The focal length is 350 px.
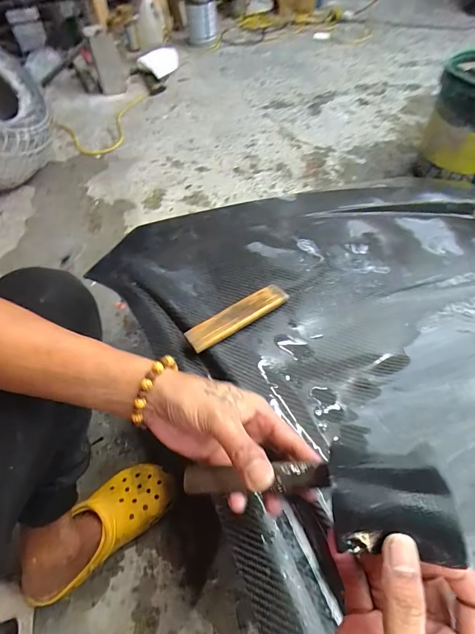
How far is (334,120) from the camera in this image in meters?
1.484

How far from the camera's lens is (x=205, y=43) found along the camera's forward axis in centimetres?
218.8

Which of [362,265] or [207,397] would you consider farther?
[362,265]

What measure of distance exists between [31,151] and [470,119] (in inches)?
52.06

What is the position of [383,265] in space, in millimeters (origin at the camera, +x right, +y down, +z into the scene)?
(223, -78, 536)

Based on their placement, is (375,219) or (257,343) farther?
(375,219)

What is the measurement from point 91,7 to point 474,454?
8.154ft

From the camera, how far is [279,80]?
1759 mm

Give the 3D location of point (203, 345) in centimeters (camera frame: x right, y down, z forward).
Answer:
(-4.5, 3.7, 45.5)

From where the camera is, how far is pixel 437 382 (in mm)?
398

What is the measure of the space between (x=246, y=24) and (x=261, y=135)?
139.1cm

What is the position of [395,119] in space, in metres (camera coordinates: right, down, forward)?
(0.655, -0.818, 1.453)

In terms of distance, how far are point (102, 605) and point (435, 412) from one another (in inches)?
22.95

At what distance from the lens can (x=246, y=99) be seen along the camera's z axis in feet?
5.228

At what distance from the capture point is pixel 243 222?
0.623 m

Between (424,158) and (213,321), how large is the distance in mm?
1060

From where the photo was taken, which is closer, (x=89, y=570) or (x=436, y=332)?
(x=436, y=332)

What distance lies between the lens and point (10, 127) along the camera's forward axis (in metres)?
1.040

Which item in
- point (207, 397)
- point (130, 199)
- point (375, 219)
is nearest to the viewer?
point (207, 397)

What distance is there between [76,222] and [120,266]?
68.8 centimetres

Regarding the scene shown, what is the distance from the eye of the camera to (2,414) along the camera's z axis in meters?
0.358

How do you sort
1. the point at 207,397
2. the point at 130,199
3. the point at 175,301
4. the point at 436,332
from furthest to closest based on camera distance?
the point at 130,199, the point at 175,301, the point at 436,332, the point at 207,397

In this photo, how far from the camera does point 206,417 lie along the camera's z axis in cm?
27.2
